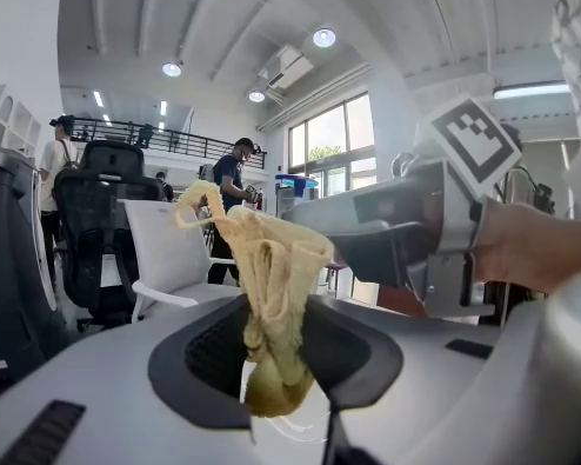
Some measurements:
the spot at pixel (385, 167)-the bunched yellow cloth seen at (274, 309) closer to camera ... The bunched yellow cloth seen at (274, 309).
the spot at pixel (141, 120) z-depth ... 3.8 m.
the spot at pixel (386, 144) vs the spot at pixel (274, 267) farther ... The spot at pixel (386, 144).
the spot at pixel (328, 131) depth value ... 4.8 m.
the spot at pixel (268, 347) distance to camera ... 0.1 m.
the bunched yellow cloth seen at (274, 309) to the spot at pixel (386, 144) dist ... 4.4 m.
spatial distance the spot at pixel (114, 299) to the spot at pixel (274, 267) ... 1.0 m.
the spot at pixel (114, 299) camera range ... 0.6 m.
